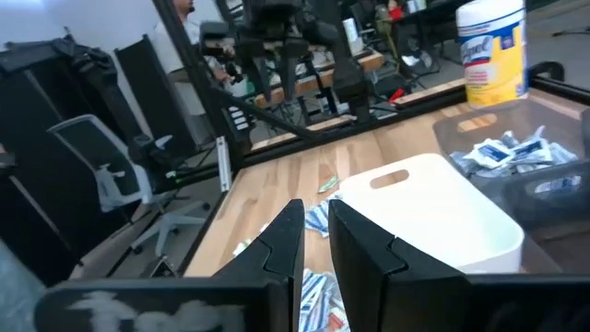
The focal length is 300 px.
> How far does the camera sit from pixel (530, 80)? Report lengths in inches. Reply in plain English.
Pixel (530, 80) has a depth from the camera of 26 in.
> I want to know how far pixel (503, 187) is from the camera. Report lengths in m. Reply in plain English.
The z-distance from the camera to pixel (503, 187) is 0.30 m.
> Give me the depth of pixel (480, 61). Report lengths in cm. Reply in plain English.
Seen from the camera, pixel (480, 61) lies at a depth of 59 cm.
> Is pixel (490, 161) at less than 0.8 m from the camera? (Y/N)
Y
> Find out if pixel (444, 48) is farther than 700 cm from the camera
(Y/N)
N
